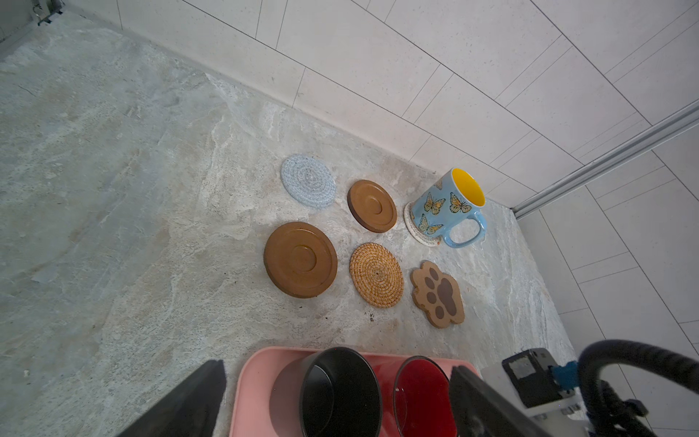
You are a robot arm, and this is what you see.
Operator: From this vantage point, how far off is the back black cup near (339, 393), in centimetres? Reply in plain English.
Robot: The camera is 28.7 cm from the back black cup near (339, 393).
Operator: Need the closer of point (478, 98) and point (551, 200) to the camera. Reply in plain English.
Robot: Point (478, 98) is nearer the lens.
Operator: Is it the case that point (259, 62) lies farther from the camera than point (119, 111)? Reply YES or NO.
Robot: YES
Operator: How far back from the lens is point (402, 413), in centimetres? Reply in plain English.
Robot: That's 32.2 cm.
